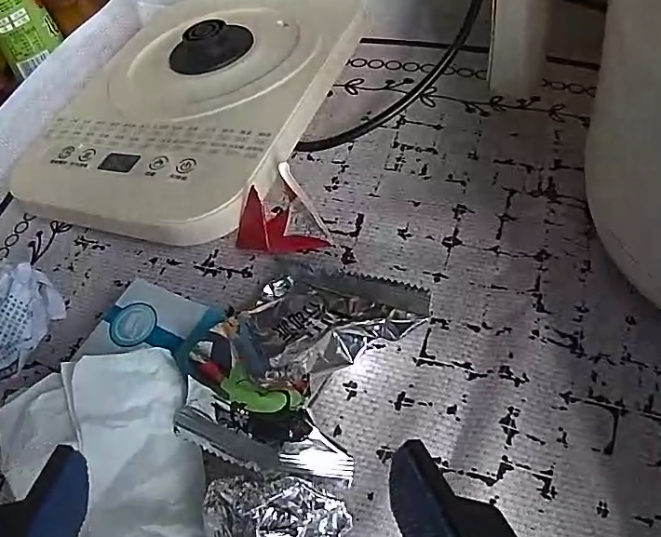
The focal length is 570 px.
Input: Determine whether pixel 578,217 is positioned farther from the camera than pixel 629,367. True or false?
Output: True.
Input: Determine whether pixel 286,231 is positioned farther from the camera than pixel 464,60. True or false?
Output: False.
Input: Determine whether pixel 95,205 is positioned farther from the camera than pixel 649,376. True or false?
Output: True.
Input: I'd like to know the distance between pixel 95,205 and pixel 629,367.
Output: 26.2 centimeters.
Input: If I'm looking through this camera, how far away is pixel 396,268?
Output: 25.5 centimeters.
